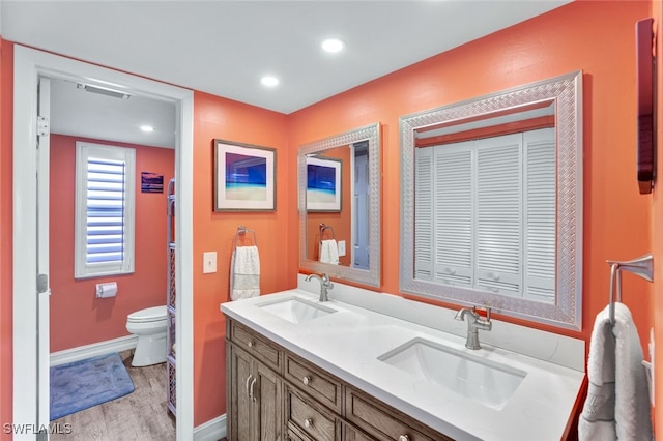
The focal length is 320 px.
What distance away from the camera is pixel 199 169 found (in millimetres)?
2037

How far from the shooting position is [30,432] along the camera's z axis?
148 cm

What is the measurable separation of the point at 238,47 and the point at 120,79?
0.76 meters

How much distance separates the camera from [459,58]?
1473 millimetres

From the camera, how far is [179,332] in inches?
78.4

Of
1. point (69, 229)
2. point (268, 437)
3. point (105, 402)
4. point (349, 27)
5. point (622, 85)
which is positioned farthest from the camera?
point (69, 229)

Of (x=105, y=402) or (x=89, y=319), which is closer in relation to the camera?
(x=105, y=402)

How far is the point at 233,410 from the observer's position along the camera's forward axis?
6.24 ft

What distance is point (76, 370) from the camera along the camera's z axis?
2.89m

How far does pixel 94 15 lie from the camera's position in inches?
49.3

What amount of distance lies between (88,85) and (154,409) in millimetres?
2225

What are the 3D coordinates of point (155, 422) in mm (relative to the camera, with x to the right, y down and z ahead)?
(-1223, 1411, 2195)

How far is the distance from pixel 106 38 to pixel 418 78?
1479mm

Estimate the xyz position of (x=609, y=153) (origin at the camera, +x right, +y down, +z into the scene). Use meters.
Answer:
(0.96, -0.23, 1.09)

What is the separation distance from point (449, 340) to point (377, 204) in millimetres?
786

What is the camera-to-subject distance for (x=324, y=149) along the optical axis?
6.99 ft

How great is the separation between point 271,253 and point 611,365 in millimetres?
2032

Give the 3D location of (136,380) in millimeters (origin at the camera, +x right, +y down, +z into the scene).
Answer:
(-1701, 1394, 2744)

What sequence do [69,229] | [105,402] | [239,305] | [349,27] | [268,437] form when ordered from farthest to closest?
1. [69,229]
2. [105,402]
3. [239,305]
4. [268,437]
5. [349,27]

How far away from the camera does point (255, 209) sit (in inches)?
90.3

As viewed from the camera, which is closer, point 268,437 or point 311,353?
point 311,353

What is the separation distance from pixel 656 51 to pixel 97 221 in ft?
12.9

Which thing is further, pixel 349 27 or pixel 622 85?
pixel 349 27
